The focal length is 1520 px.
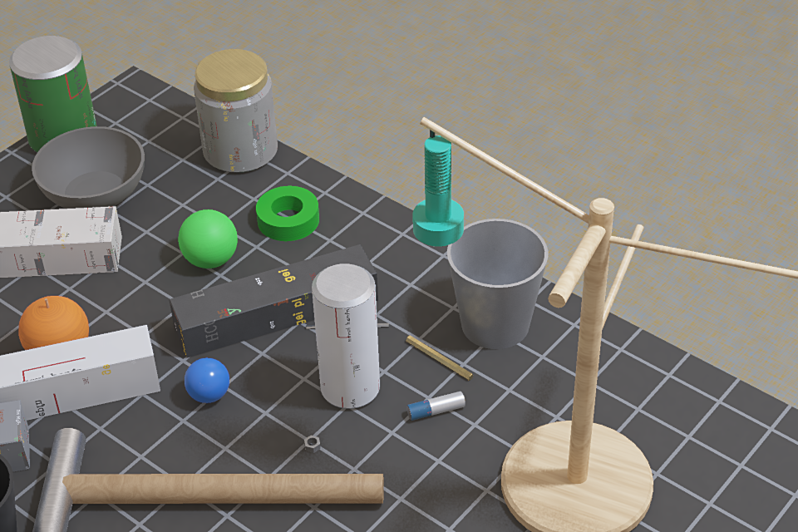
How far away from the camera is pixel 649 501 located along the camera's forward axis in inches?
49.29

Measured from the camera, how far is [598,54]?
3.21m

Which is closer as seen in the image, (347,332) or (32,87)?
(347,332)

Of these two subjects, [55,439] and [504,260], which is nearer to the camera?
[55,439]

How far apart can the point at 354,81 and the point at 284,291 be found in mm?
1799

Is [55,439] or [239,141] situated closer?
[55,439]

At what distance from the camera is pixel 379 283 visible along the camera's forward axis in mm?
1462

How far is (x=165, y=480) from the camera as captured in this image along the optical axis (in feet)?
4.14

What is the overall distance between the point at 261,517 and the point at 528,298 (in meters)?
0.30

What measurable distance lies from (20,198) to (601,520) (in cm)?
70.2

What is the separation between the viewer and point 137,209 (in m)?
1.55

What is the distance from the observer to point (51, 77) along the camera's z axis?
5.042 feet

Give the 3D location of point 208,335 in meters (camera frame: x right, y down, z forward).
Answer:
(-0.174, 0.063, 1.387)

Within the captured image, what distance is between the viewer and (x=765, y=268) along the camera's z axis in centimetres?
103.5

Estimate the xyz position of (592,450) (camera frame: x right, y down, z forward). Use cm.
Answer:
(16.4, 15.6, 128.9)

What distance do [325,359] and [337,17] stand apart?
83.17 inches

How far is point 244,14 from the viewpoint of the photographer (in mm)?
3344
